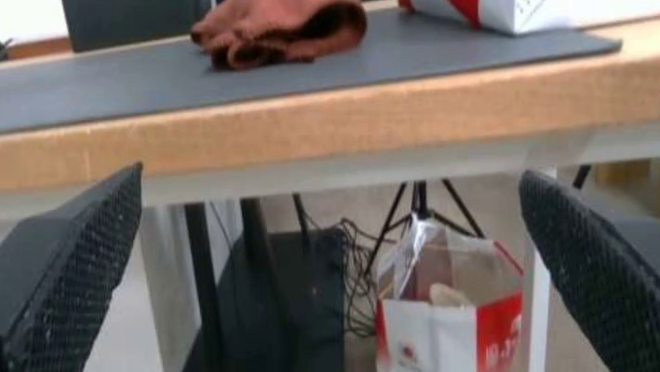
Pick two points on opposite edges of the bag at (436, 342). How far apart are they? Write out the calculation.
Physical size ≈ 27.8 cm
Opposite edges: (377, 335), (516, 352)
Size in the image = √((516 - 377)² + (352 - 335)²) = 140 px
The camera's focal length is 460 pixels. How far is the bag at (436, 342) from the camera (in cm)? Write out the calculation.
Depth = focal length · physical size / size in the image = 460 · 27.8 / 140 = 91.3 cm
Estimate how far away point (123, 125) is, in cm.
23.2
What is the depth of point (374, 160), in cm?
23.2
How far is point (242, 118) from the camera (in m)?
0.222
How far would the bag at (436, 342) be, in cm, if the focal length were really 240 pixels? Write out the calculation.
Depth = focal length · physical size / size in the image = 240 · 27.8 / 140 = 47.7 cm
